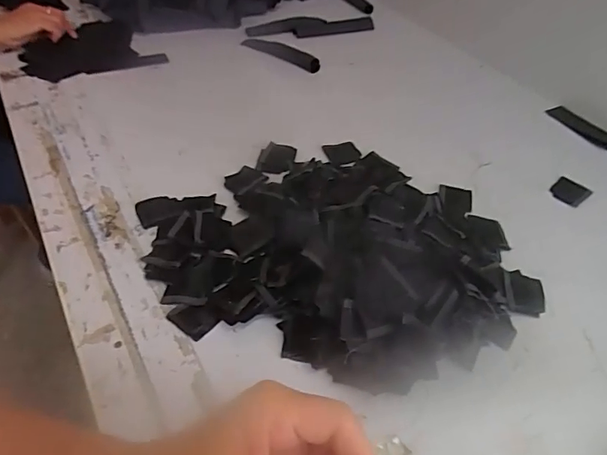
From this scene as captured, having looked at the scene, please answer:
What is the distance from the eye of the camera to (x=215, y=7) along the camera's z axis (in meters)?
1.122

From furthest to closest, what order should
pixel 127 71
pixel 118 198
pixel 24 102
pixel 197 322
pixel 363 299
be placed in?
pixel 127 71
pixel 24 102
pixel 118 198
pixel 197 322
pixel 363 299

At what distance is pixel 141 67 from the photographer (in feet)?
3.044

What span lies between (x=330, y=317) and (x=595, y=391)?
0.276 metres

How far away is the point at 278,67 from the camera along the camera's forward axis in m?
0.975

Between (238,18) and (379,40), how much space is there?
0.355m

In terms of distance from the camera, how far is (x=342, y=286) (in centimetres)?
44.9

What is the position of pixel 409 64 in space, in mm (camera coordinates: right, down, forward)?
(245, -377, 1058)

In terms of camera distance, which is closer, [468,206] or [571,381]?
[571,381]

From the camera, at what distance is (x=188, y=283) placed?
52.8cm

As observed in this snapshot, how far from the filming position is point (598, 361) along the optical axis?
1.571 ft

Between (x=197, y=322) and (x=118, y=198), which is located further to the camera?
(x=118, y=198)

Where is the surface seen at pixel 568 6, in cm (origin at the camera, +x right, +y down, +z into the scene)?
(48.4, -40.4, 82.4)

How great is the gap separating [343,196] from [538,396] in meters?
0.313

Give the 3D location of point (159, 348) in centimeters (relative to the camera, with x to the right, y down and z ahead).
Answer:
(-14.6, 12.3, 47.8)

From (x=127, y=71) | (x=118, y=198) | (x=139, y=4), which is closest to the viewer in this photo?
(x=118, y=198)

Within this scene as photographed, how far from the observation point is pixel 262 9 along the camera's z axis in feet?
3.850

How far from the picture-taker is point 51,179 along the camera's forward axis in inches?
26.15

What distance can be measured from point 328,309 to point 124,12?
0.897 meters

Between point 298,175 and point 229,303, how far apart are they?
0.720 ft

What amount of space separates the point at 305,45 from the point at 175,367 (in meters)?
0.854

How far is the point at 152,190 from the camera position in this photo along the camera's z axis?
2.130 ft
